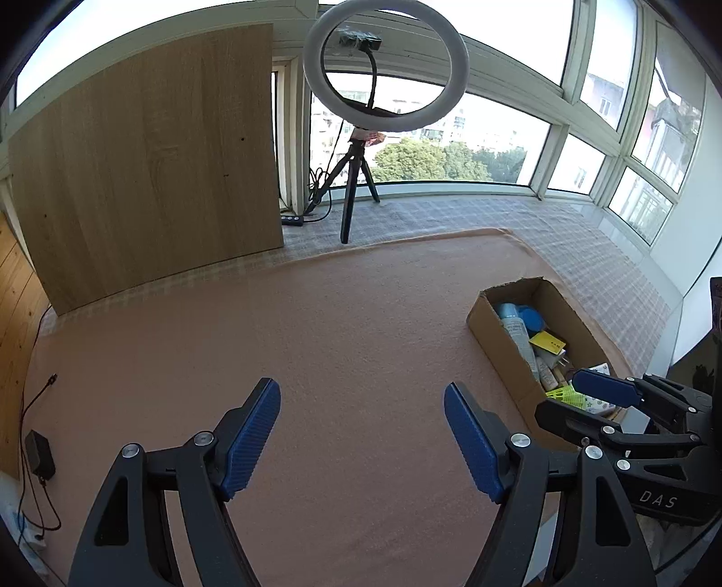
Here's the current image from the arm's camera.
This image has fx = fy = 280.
Input: In three-dimensional space, how far apart are point (157, 168) and point (469, 221) in inches?
Output: Estimated: 26 inches.
Input: How far is point (469, 264) from me, looking through this camera in inches?
Output: I'd say 20 inches.
Input: distance from camera to point (469, 221) in inches?
Output: Point (469, 221) sits about 25 inches away.
Input: which one is more distant point (393, 170) or point (322, 86)
Output: Point (393, 170), it's more distant.
Input: How much greater is the camera distance to point (330, 184) than to point (157, 168) in inches?
Output: Point (330, 184) is farther by 8 inches.
Input: distance camera point (318, 456)
I need it in inches.
Output: About 11 inches.
Input: how far away is point (318, 456) from point (322, 86)
I need it in inches.
Output: It comes to 21 inches.
